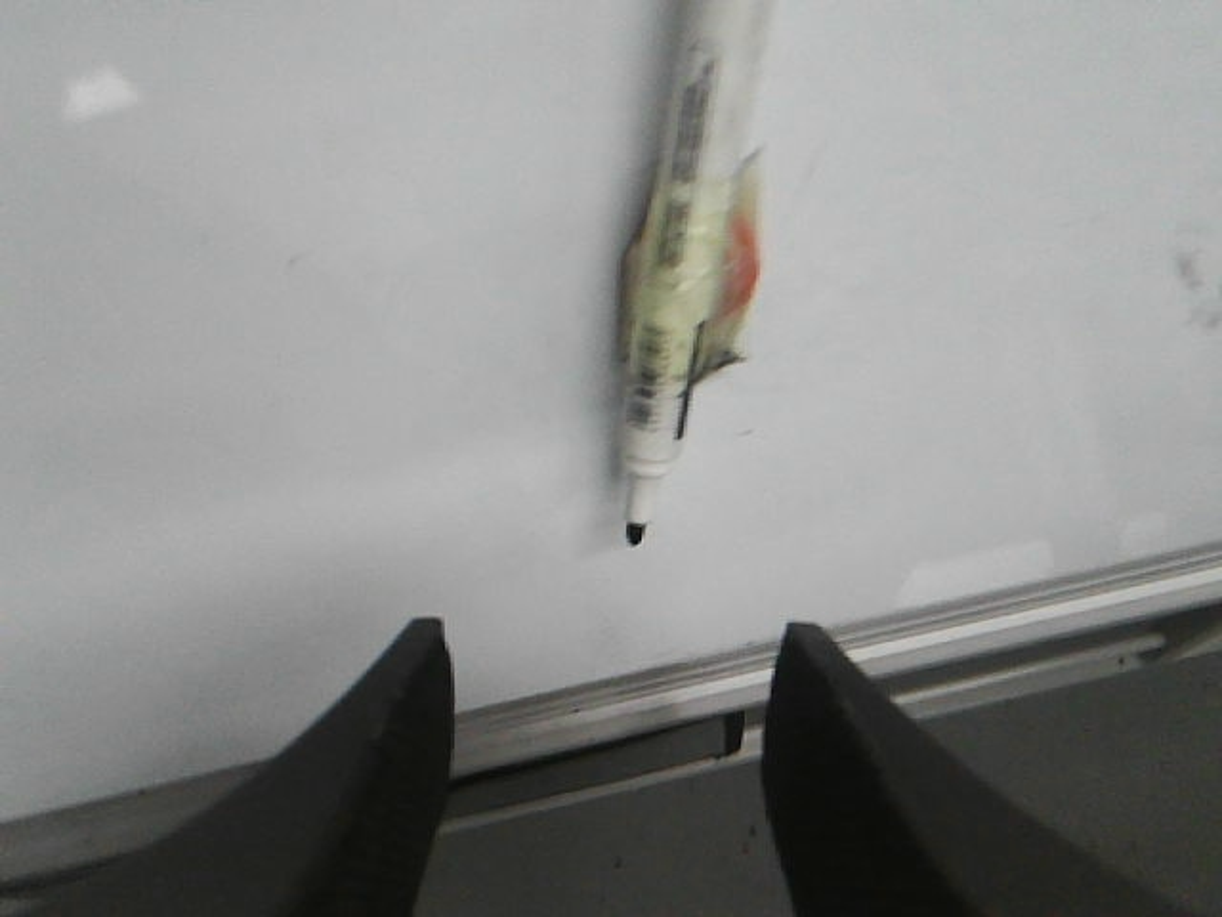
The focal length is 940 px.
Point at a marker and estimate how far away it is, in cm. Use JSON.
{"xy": [676, 281], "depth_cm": 18.7}
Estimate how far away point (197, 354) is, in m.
0.210
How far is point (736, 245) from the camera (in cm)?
19.9
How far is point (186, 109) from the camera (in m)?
0.186
